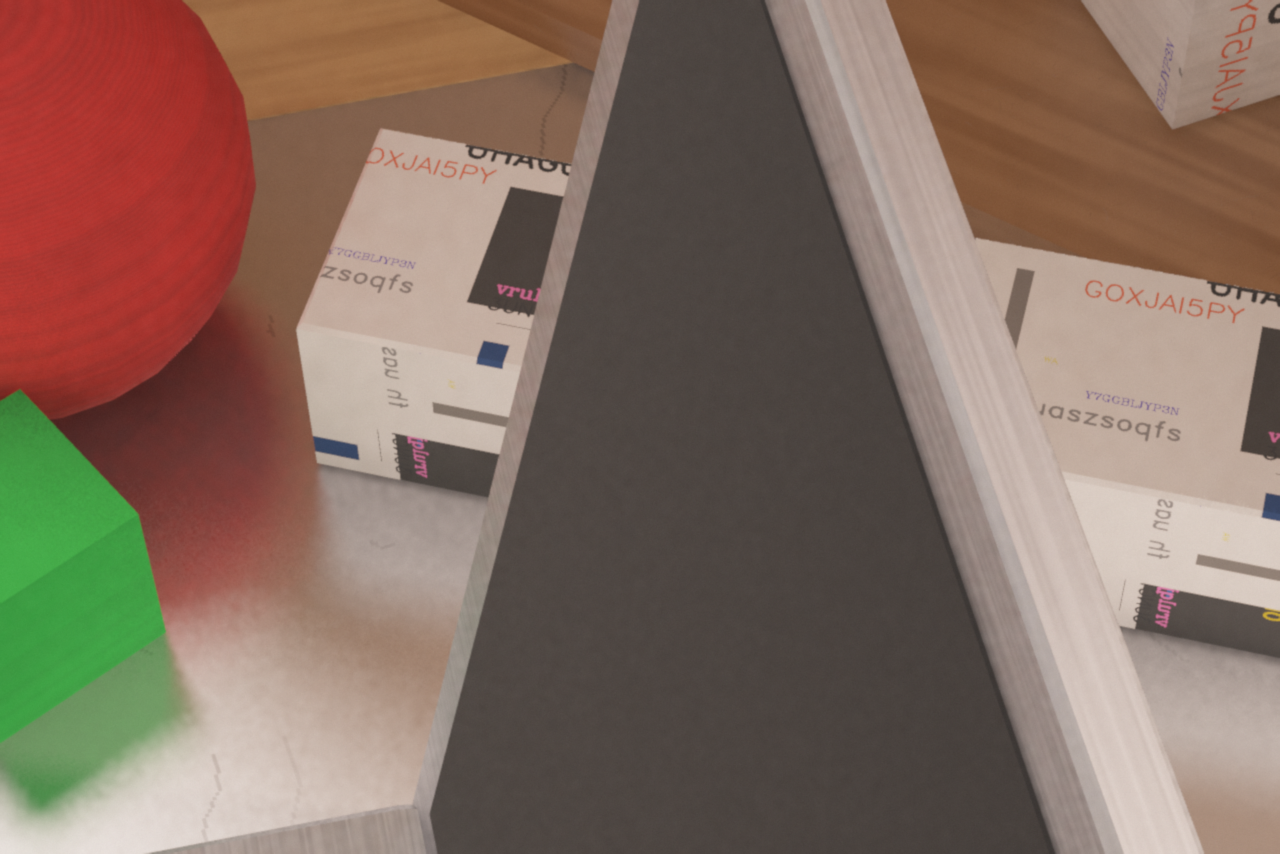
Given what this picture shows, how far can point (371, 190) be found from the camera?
0.520 metres

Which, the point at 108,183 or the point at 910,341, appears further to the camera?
the point at 108,183

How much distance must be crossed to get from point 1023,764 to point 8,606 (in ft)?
0.856

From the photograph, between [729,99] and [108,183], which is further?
[108,183]

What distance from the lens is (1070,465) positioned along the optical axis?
48.3cm

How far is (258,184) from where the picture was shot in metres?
0.572

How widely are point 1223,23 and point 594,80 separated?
0.214 metres

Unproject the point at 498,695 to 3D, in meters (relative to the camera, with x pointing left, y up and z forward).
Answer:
(0.019, -0.036, 0.420)

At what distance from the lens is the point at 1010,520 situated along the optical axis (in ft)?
0.833

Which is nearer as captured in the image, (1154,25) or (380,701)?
(380,701)

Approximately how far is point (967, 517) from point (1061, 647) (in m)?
0.017

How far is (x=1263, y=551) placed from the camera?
48.4cm

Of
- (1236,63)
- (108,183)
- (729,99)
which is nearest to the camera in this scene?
(729,99)

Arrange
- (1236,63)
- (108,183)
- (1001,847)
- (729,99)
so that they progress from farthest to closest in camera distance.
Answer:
(1236,63)
(108,183)
(729,99)
(1001,847)

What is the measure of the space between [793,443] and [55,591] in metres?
0.214

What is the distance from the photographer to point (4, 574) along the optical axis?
47.9 centimetres

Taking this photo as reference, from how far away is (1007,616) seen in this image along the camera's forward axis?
252mm

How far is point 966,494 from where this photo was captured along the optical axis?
25.9 cm

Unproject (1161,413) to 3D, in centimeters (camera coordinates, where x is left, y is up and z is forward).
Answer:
(-8.2, 0.2, 48.9)

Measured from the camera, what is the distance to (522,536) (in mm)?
403

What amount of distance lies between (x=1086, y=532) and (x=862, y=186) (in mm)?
222

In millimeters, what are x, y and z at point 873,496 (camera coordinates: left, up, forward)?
(-21, -6, 279)

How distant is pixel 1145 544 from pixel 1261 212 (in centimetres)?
8.9
